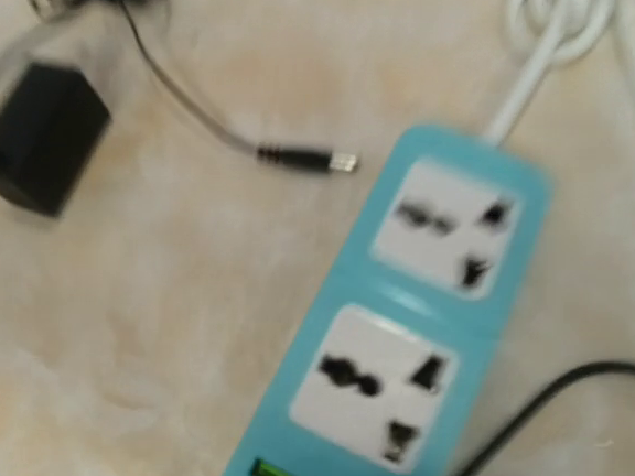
Input: What depth would a depth sensor at the camera report for the surface at (114, 290)?
[A] 31.9 cm [B] 19.0 cm
Output: B
Input: What depth would a depth sensor at the camera report for the surface at (286, 43)?
[A] 90.9 cm [B] 22.7 cm [C] 45.4 cm
Output: B
Input: What depth would a depth sensor at the camera report for the surface at (70, 248)?
[A] 19.7 cm [B] 9.2 cm
Output: A
